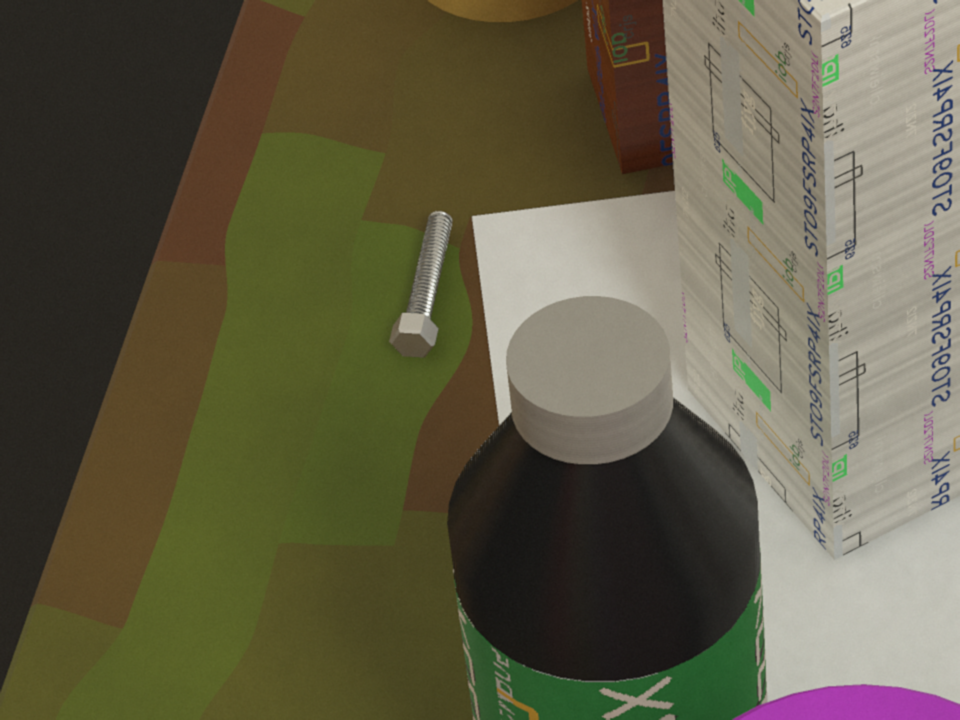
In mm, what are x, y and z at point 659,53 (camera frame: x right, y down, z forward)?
(42, -72, 924)

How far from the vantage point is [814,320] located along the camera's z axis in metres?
0.812

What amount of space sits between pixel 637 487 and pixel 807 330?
111 millimetres

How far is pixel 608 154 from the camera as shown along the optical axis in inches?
37.64

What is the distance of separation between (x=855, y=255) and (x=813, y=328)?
0.081 feet

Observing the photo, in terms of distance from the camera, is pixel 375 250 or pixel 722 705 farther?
pixel 375 250

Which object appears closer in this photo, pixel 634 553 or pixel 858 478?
pixel 634 553

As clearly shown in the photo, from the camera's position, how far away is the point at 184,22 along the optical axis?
2.369 meters

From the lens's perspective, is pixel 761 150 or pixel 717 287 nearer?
pixel 761 150

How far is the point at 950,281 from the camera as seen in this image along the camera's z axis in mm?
818

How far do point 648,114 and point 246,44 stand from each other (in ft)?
0.383

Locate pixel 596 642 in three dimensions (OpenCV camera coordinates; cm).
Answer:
(2.2, 5.3, 72.7)

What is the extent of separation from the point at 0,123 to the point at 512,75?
54.20 inches

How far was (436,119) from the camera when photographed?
0.970 metres

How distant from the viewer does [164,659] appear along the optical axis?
2.822 feet

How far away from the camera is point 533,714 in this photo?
750mm

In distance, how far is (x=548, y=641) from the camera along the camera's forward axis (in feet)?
2.396

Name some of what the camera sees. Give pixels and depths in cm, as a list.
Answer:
- bottle (606, 536): 72.0 cm
